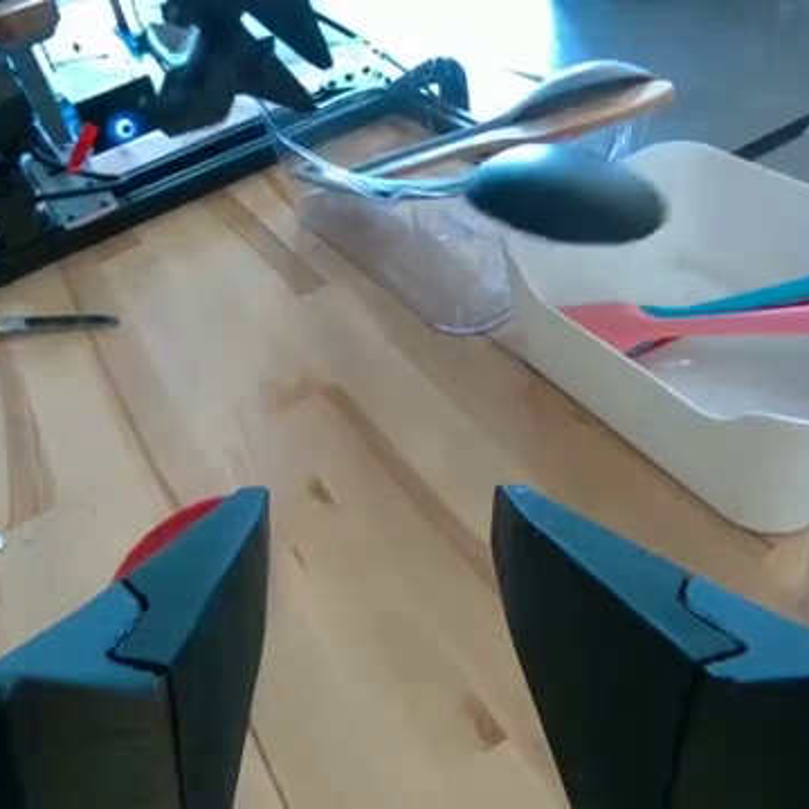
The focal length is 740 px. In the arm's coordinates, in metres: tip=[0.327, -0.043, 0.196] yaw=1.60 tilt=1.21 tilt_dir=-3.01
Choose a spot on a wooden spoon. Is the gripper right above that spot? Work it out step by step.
Wooden spoon: at (614, 108)
Spot straight below the gripper: below the image
Error right in the image ≈ 0.120 m
Error up in the image ≈ 0.314 m
Image right, in the arm's axes = (cos(yaw), sin(yaw)) = (cos(1.60), sin(1.60)) = (-0.029, 1.000)
Image up, in the arm's axes = (-sin(yaw), cos(yaw)) = (-1.000, -0.029)
Move = error right · image right + error up · image up = 0.120 · (-0.029, 1.000) + 0.314 · (-1.000, -0.029) = (-0.317, 0.111) m
New position = tip + move = (0.327, -0.043) + (-0.317, 0.111) = (0.010, 0.068) m
Distance to move = √((-0.317)² + 0.111²) = 0.336 m
Lined up (within 0.02 m)? 0.336 ≥ 0.02, so no
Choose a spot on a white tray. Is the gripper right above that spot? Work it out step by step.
White tray: at (778, 306)
Spot straight below the gripper: below the image
Error right in the image ≈ 0.166 m
Error up in the image ≈ 0.213 m
Image right, in the arm's axes = (cos(yaw), sin(yaw)) = (cos(1.60), sin(1.60)) = (-0.029, 1.000)
Image up, in the arm's axes = (-sin(yaw), cos(yaw)) = (-1.000, -0.029)
Move = error right · image right + error up · image up = 0.166 · (-0.029, 1.000) + 0.213 · (-1.000, -0.029) = (-0.218, 0.160) m
New position = tip + move = (0.327, -0.043) + (-0.218, 0.160) = (0.109, 0.117) m
Distance to move = √((-0.218)² + 0.160²) = 0.270 m
Lined up (within 0.02 m)? 0.270 ≥ 0.02, so no
